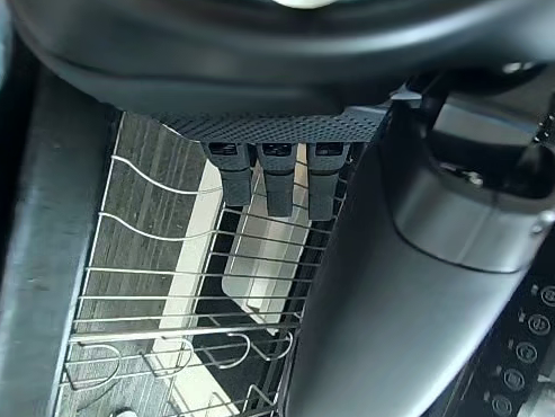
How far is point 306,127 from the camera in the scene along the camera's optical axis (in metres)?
0.096

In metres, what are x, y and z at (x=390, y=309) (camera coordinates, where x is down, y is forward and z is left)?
(0.019, 0.063, -0.021)

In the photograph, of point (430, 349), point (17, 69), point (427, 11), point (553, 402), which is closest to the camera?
point (427, 11)

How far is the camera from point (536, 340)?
0.805 feet

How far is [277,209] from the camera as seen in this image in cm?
18.8

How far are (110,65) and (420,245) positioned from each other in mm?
57

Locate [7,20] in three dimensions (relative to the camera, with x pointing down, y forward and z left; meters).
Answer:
(-0.046, 0.089, 0.066)

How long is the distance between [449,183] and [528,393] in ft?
0.959

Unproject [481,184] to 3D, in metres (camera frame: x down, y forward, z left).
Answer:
(-0.004, 0.052, -0.032)

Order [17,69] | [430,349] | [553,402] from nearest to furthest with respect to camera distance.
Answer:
1. [430,349]
2. [17,69]
3. [553,402]

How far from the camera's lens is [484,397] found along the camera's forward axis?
0.266 m

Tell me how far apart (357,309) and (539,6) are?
0.054 metres

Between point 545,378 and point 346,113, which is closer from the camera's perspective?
point 346,113

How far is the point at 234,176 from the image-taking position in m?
0.165

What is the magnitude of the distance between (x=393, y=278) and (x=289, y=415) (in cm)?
5.3

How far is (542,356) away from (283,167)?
24.9 cm

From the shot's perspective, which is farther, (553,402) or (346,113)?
(553,402)

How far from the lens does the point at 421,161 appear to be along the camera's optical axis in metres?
0.051

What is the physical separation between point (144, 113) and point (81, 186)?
2.16 inches

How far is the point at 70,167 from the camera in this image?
10.6 cm

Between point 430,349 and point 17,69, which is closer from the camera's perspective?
point 430,349

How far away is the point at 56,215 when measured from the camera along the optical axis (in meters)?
0.107

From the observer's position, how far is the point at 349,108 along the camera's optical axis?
0.084m
